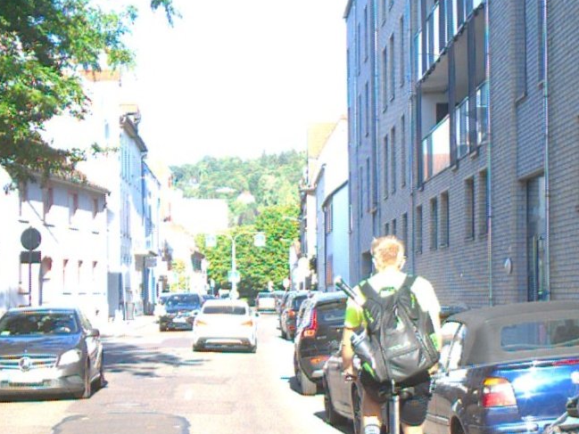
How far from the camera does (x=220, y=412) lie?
19542mm

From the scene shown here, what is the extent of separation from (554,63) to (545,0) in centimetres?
102

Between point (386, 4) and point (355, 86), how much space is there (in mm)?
14227

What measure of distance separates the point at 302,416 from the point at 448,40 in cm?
1640

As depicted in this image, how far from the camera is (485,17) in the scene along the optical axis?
93.0 feet

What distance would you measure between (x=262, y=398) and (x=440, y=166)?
1454 cm

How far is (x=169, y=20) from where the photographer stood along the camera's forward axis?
20998 mm

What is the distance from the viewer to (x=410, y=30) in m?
41.5

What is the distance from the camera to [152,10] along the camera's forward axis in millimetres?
20779

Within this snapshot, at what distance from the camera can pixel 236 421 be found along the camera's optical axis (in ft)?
60.2

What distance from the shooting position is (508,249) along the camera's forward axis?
26.6m

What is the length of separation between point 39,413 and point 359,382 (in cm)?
1146

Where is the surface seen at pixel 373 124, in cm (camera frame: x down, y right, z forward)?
(-340, 321, 5595)

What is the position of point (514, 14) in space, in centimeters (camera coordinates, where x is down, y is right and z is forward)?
(-344, 402, 2617)

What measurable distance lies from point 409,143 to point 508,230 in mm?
15139

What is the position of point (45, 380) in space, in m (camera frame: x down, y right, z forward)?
(2.43, -3.82, 22.28)

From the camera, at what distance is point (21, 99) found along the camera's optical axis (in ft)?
68.7

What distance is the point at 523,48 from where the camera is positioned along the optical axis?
26117mm
